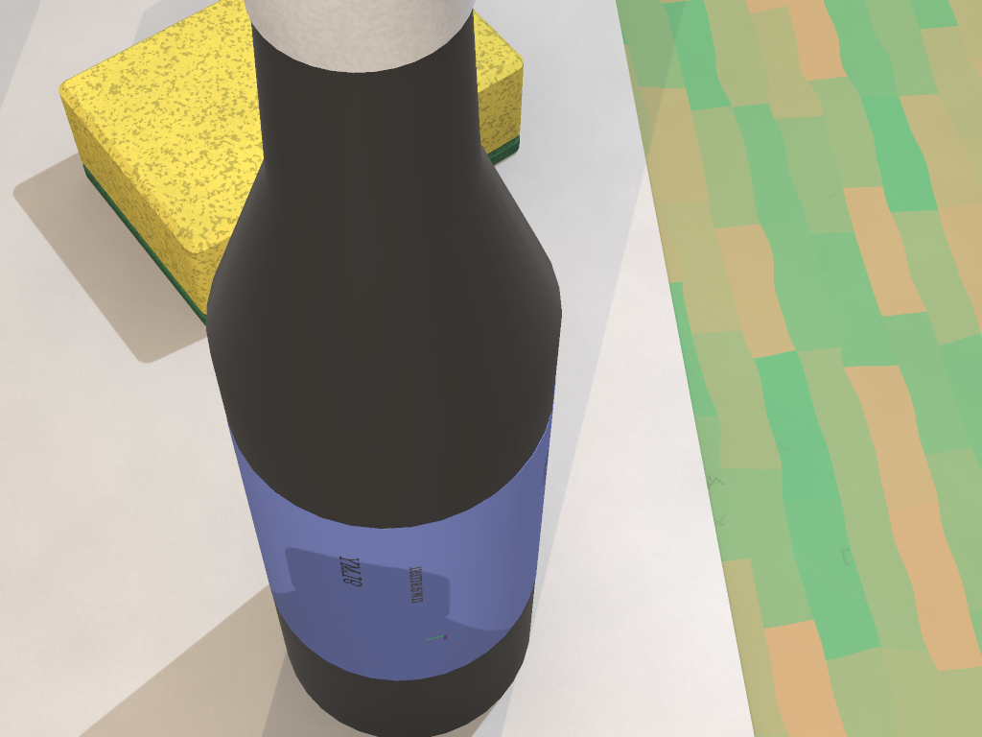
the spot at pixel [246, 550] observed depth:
395 mm.
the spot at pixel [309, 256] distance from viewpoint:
230 mm.
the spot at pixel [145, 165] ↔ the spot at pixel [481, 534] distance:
170 mm.
